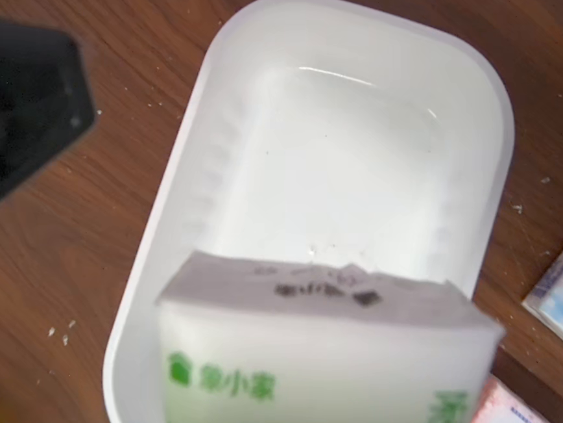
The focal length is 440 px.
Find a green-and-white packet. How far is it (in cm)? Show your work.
Location: (316, 378)
Edges: (166, 414), (472, 414)
Span in pixels = 472 − 166 = 306 px
Physical span ≈ 4.9 cm
Depth = focal length × physical span / span in pixels = 440 × 4.9 / 306 = 7.0 cm
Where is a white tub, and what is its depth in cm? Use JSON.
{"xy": [335, 148], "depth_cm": 29.0}
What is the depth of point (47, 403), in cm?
29.6
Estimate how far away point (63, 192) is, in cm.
31.1
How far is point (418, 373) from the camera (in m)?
0.067
